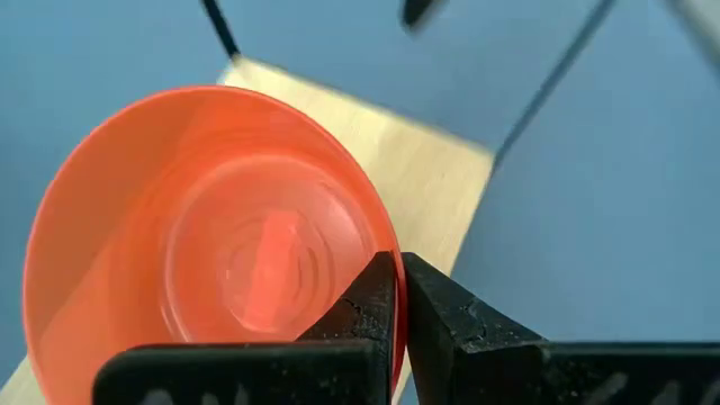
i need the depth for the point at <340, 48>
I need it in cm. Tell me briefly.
The depth is 36.2 cm.
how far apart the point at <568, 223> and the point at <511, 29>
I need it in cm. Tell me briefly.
Around 21.8 cm, point to point.
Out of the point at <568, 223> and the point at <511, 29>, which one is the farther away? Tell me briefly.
It's the point at <511, 29>.
